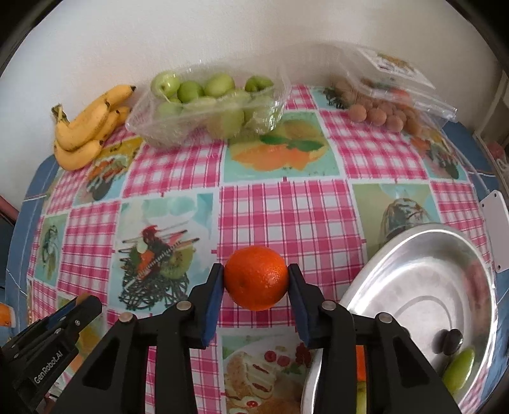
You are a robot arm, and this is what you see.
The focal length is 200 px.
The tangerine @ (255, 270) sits 100 millimeters from the camera.
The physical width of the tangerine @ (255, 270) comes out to 37 millimeters.
